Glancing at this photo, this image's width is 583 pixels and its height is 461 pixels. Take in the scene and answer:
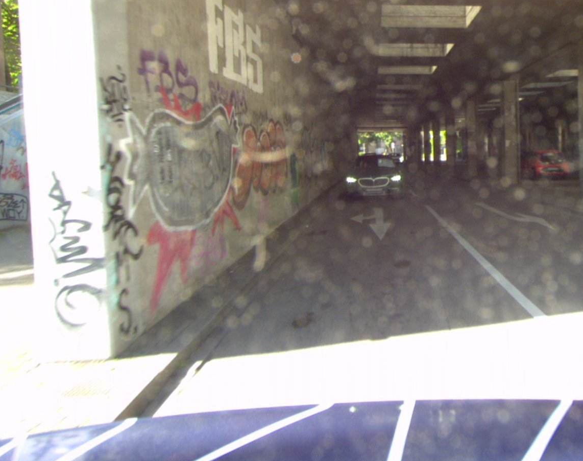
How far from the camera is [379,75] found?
1889cm

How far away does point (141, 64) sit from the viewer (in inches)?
178

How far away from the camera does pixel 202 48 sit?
5.99 metres

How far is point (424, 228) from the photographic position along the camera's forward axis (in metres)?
10.0

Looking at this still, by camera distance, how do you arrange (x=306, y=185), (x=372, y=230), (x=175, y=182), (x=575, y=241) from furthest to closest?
(x=306, y=185) > (x=372, y=230) > (x=575, y=241) > (x=175, y=182)

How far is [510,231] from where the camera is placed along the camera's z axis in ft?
29.1

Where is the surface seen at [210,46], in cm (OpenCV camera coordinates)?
(-102, -239, 622)

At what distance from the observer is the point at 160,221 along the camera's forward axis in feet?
16.1

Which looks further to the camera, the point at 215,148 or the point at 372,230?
the point at 372,230

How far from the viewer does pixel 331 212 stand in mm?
13804

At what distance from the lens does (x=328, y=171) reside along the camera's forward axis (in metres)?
20.5

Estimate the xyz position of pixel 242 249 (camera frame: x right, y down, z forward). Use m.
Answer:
(-0.67, 0.27, 7.66)

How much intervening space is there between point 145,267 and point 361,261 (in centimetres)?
359

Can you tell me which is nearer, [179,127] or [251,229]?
[179,127]

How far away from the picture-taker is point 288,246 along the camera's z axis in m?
8.83

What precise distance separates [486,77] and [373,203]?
831 centimetres

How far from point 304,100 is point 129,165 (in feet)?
34.2

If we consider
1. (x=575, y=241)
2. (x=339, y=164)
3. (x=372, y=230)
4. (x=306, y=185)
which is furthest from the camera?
(x=339, y=164)

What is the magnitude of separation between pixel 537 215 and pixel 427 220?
273cm

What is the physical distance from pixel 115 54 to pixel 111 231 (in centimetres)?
144

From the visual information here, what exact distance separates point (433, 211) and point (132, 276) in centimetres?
969

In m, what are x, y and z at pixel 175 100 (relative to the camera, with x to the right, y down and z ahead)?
(-1.16, -1.37, 5.21)

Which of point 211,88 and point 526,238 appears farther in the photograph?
point 526,238
